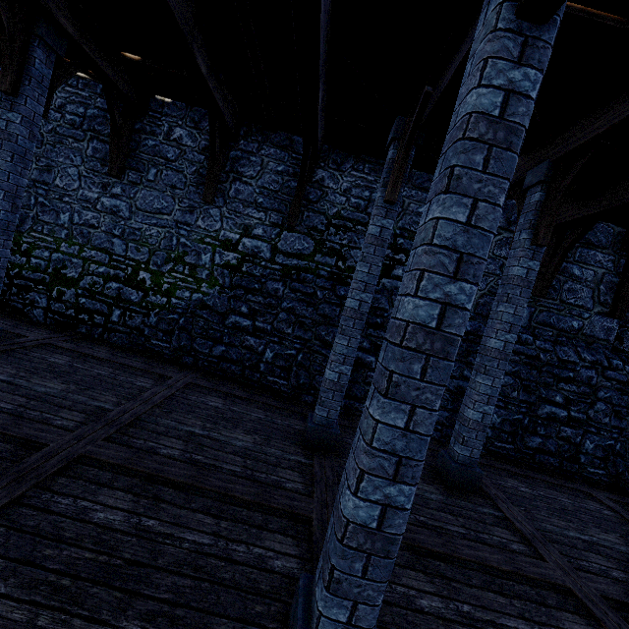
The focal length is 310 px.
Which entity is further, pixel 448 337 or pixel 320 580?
pixel 320 580

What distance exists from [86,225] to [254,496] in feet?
24.8

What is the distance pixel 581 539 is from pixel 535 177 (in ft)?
18.4

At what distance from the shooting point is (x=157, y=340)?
301 inches

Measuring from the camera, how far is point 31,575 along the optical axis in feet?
7.11

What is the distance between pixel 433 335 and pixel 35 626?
9.70ft

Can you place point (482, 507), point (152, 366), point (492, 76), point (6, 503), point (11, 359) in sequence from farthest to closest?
point (152, 366) > point (11, 359) > point (482, 507) > point (6, 503) > point (492, 76)

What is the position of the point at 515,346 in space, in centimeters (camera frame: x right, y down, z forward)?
(462, 73, 723)

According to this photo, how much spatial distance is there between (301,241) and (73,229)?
550 centimetres

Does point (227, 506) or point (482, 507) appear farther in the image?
point (482, 507)

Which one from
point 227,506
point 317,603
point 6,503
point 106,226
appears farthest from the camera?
point 106,226

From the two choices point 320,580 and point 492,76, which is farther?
point 320,580

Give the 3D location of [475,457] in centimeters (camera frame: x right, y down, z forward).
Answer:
(265, 236, 520)

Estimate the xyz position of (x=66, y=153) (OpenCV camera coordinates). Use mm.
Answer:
(-5918, -3832, 7500)

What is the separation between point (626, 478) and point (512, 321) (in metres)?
5.79

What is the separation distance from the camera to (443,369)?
1.81 m

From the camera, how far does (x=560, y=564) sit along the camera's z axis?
3883 mm

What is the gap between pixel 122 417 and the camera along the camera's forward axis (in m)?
4.42

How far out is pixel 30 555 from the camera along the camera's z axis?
2.29 meters

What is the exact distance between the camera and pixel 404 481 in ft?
6.03

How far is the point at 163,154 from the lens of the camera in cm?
750

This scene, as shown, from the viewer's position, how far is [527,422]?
23.7ft

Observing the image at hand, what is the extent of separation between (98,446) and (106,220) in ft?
19.7
